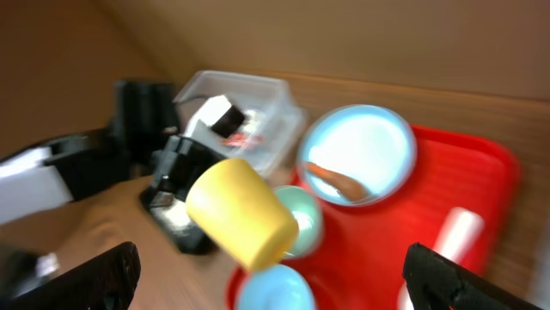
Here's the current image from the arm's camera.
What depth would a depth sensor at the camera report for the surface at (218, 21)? 0.695m
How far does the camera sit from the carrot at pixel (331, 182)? 0.456m
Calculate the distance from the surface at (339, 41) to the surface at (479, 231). 0.375m
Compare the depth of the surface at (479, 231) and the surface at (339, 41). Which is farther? the surface at (339, 41)
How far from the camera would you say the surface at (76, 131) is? 0.821m
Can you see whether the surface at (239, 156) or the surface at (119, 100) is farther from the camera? the surface at (239, 156)
